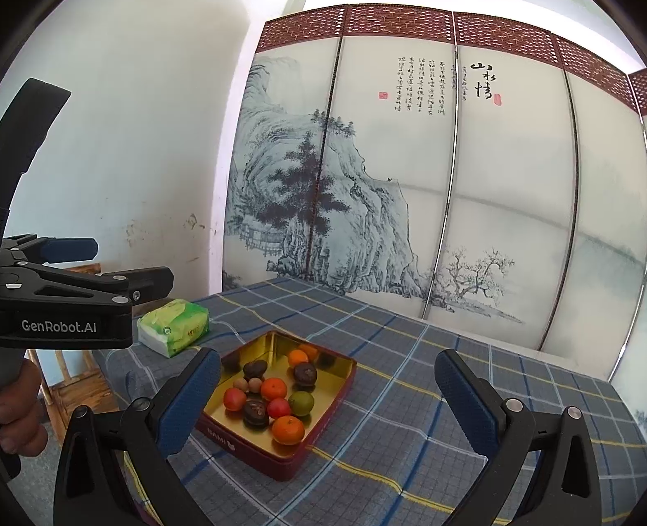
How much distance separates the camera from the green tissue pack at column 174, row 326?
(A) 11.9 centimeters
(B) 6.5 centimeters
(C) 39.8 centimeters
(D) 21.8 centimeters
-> (C) 39.8 centimeters
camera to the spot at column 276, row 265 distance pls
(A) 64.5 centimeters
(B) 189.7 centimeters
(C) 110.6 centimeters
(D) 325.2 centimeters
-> (C) 110.6 centimeters
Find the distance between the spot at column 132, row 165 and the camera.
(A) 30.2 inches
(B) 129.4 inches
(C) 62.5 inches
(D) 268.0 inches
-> (A) 30.2 inches
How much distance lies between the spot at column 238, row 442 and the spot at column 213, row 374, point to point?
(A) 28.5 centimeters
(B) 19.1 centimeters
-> (B) 19.1 centimeters
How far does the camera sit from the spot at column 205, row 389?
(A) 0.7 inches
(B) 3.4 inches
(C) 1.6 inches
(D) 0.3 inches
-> (B) 3.4 inches
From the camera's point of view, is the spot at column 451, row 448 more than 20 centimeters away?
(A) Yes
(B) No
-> (A) Yes
